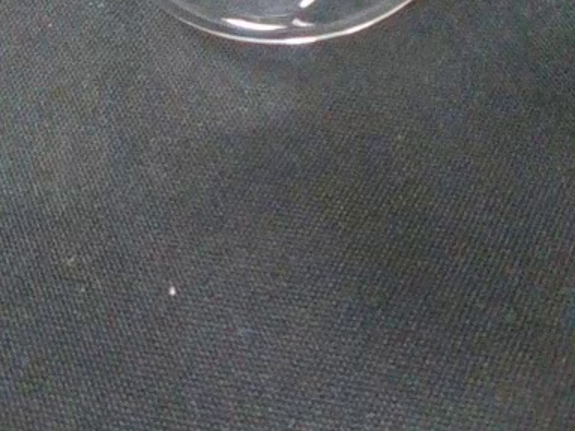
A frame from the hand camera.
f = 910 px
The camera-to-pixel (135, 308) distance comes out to 5.9 inches.
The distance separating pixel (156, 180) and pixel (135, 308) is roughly 0.9 inches.
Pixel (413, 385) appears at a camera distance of 5.7 inches.
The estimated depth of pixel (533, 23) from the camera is 6.9 inches.
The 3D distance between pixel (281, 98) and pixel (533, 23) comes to 2.0 inches.
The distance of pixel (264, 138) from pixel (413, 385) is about 2.0 inches.
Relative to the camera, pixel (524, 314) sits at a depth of 5.9 inches.
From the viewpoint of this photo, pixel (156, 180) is 6.3 inches away.
